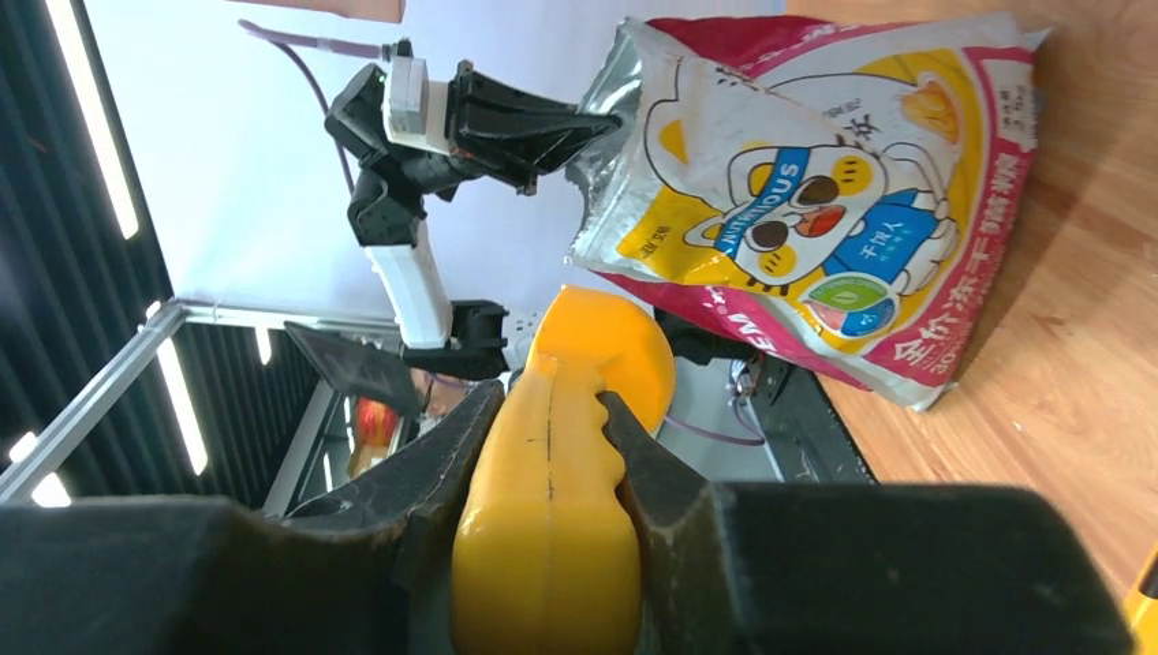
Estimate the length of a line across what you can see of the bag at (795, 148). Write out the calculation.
True span ≈ 29.2 cm
Opposite edges: (600, 74), (1008, 230)
Apparent span = √((1008 − 600)² + (230 − 74)²) = 437 px
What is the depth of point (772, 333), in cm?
44.3
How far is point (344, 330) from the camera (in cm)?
105.2
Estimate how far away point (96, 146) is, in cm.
240.1
